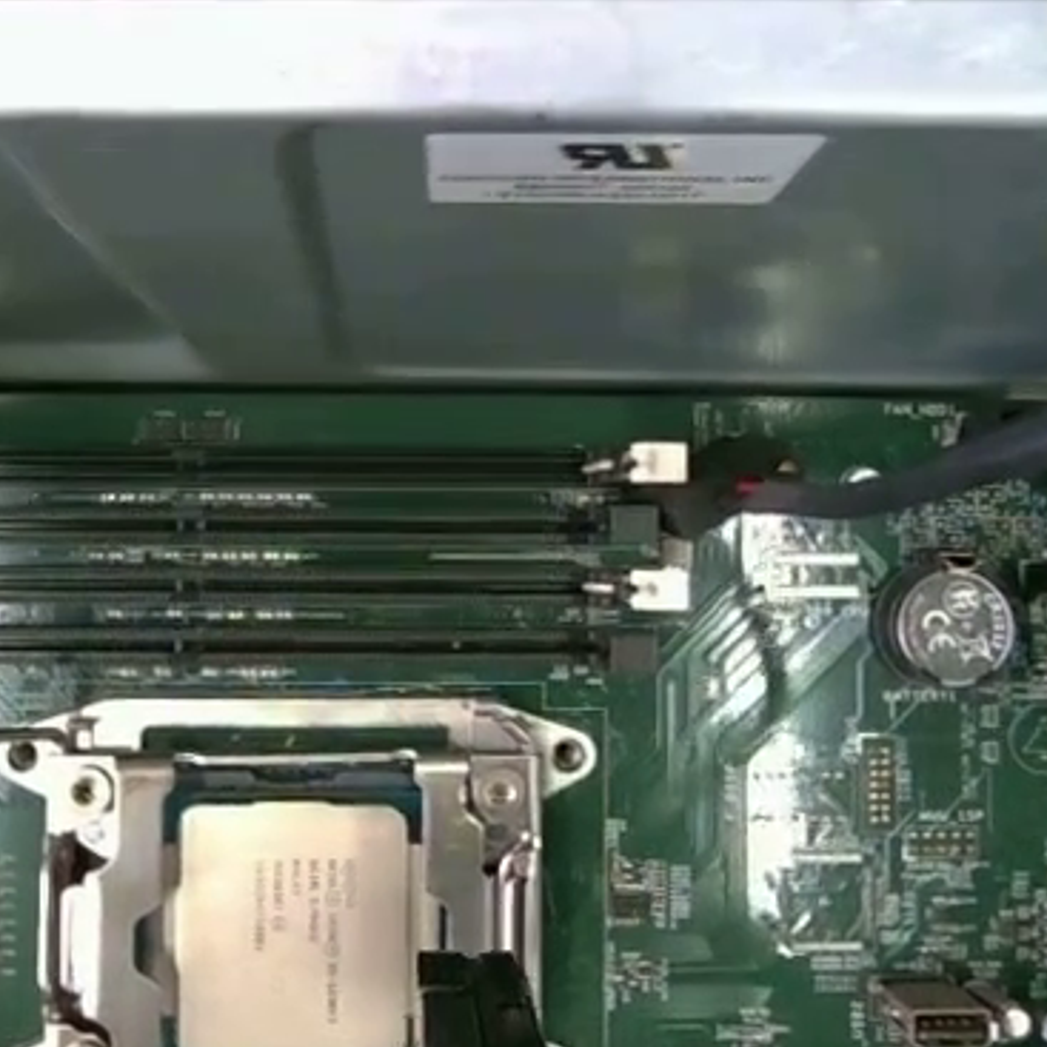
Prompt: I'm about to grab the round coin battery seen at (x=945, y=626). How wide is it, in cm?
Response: Somewhere near 2.4 centimeters.

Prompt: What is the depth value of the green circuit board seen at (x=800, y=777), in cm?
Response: Looks like 19.7 centimeters.

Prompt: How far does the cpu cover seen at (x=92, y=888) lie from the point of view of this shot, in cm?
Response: I'd estimate 18.2 centimeters.

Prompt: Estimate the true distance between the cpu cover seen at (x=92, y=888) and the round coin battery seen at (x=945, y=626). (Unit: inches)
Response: My estimate is 5.9 inches.

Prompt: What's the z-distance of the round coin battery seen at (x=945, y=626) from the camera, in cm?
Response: Roughly 19.2 centimeters from the viewpoint.

